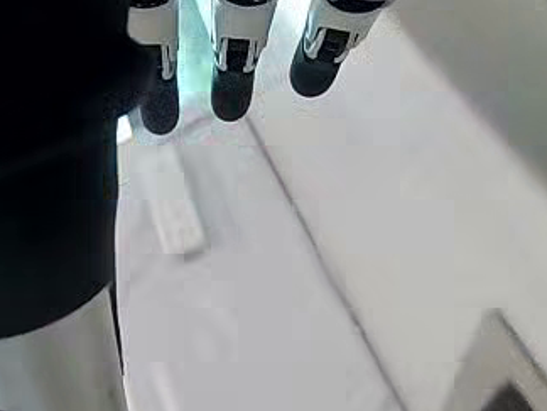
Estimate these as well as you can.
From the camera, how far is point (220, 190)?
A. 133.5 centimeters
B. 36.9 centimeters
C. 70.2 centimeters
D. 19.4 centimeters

C

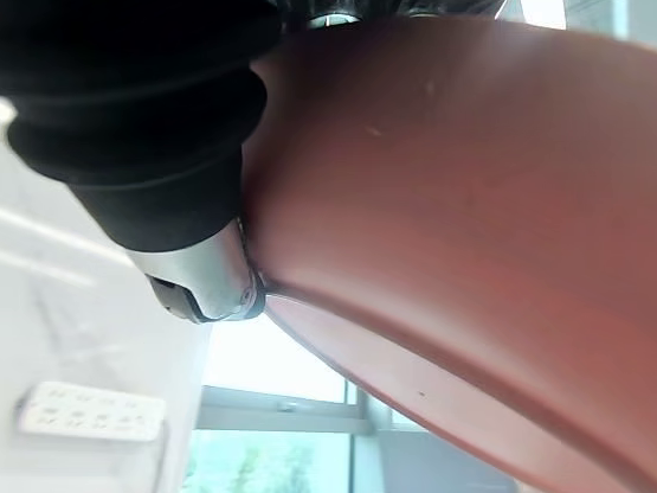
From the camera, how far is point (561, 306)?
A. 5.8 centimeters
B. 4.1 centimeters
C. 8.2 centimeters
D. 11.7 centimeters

A

